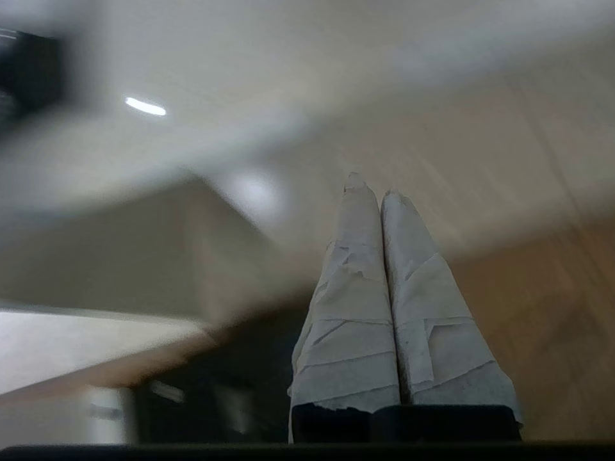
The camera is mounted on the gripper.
What's the distance to the spot at (43, 77) from the camera position? Write numbers in words.
Forty-eight centimetres

Are the camera and the spot at (123, 150) less than 100 centimetres apart? True or false?
True

Determine the distance from the spot at (43, 77) to the spot at (104, 157). Write numbers in words.
Thirteen centimetres

Report the point-to-point distance between the spot at (123, 150) and the spot at (91, 162). Write numbers in words.
Four centimetres

Estimate the distance between the camera and the spot at (104, 157). Write numbers in words.
Forty-five centimetres

How far is the spot at (91, 162) from where the picture was taken? Write numbers in words.
Forty-five centimetres

